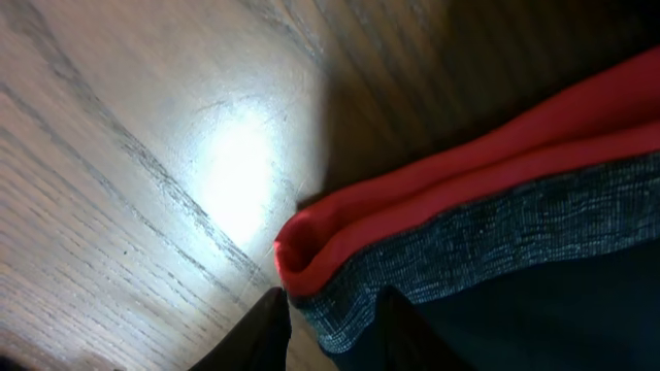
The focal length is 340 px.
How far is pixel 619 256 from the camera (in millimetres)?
110

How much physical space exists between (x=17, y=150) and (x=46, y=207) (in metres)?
0.022

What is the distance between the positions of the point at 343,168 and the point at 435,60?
42 mm

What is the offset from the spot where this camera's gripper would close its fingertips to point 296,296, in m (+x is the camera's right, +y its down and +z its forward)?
(-0.010, 0.000, 0.006)

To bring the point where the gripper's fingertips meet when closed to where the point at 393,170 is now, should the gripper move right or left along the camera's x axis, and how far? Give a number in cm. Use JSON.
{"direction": "right", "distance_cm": 2.0}

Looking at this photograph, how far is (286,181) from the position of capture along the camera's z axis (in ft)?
0.365

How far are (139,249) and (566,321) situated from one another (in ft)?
0.539

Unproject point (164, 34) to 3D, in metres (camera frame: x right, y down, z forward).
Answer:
(-0.048, -0.043, 0.094)

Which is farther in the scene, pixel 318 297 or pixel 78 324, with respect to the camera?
pixel 78 324

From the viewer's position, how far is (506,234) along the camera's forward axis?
0.102 meters

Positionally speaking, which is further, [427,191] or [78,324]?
[78,324]

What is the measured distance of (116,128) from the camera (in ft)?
0.348

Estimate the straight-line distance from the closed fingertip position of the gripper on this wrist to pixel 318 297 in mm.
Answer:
6

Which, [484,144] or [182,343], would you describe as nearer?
[484,144]

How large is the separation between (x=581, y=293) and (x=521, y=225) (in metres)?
0.046

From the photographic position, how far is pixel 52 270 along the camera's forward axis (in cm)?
13.2

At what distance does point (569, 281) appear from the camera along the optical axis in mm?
116

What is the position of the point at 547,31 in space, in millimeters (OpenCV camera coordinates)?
(58, -42, 89)

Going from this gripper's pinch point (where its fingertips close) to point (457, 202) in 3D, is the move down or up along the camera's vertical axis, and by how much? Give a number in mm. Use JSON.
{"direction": "up", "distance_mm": 29}

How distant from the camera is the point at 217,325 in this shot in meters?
0.141

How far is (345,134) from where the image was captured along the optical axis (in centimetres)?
10.3

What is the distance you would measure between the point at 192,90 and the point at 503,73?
9.1cm

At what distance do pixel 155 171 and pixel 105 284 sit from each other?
60 mm

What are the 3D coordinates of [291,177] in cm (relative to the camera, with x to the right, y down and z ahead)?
(-1.4, -0.3, 11.0)

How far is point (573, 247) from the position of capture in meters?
0.106
